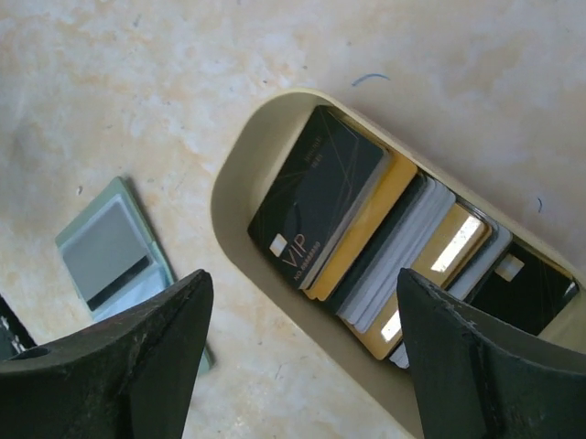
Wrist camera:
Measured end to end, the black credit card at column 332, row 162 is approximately 82 mm.
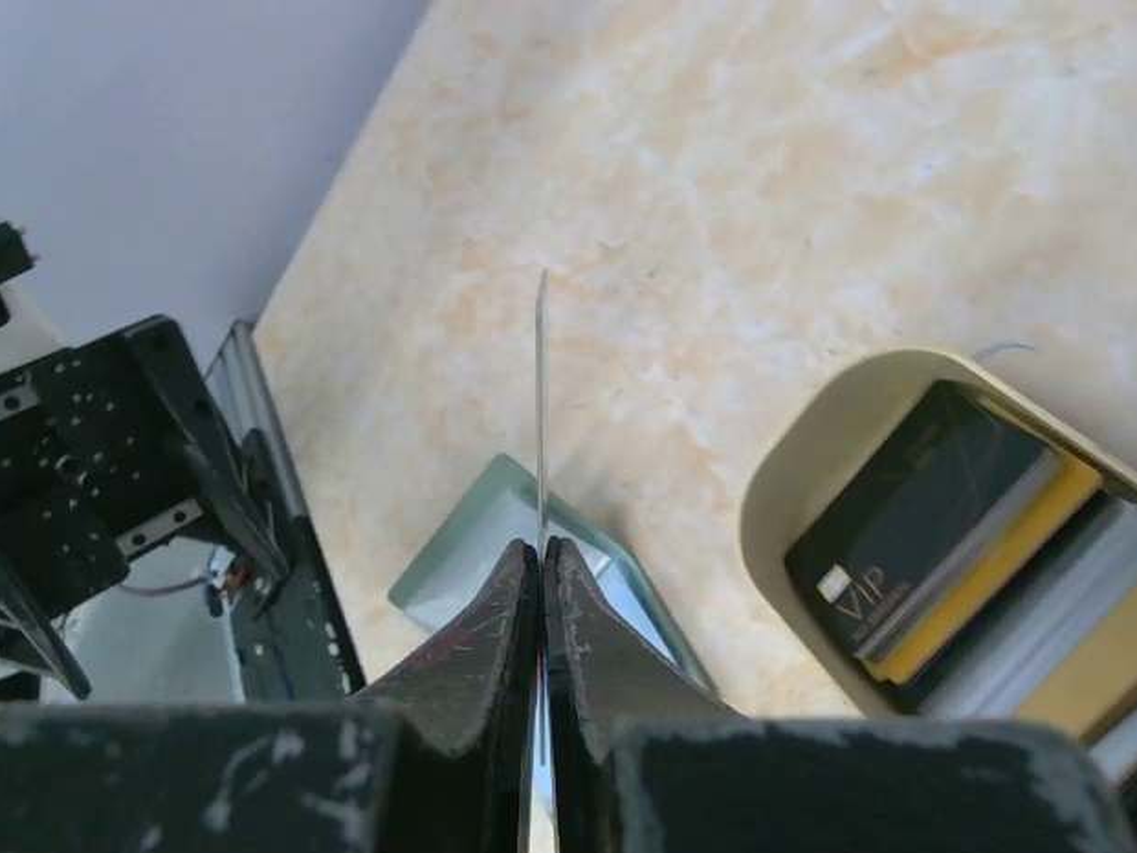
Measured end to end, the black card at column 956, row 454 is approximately 85 mm.
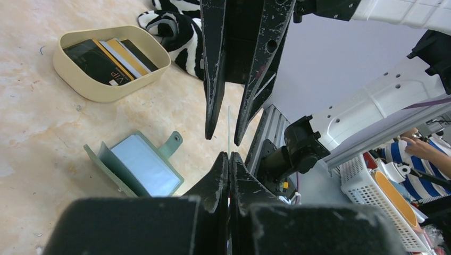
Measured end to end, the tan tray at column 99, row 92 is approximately 191 mm.
